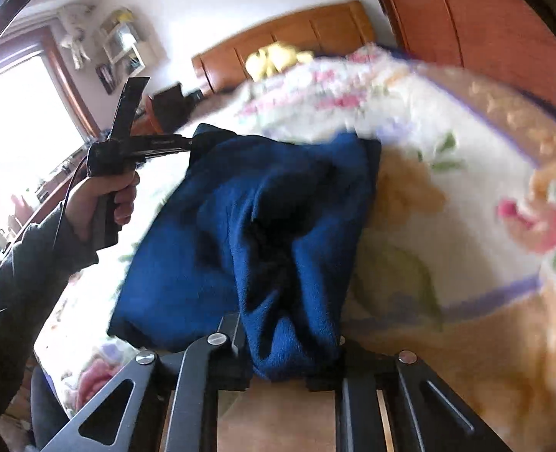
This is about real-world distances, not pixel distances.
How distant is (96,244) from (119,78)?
7.036 ft

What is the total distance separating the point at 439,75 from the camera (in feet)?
1.197

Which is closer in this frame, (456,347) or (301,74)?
(456,347)

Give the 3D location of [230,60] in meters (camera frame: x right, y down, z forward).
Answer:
(-0.349, -1.222, 1.430)

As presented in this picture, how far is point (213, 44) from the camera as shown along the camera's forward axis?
1412 millimetres

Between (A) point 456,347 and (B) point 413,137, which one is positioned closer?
(A) point 456,347

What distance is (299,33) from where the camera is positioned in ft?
4.055

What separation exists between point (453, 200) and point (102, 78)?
248.4cm

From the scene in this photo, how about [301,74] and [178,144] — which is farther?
[301,74]

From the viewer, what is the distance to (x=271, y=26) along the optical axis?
1.238 metres

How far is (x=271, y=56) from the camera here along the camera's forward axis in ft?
3.905

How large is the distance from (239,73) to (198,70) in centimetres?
35.8

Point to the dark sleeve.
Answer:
(20,280)

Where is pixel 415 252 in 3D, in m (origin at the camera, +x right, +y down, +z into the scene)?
(0.116, 0.022, 0.178)

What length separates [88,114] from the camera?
1330 mm

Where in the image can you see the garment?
(239, 222)

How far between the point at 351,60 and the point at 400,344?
1.381 m

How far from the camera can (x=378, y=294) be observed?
0.544 feet

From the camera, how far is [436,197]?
21.2 centimetres
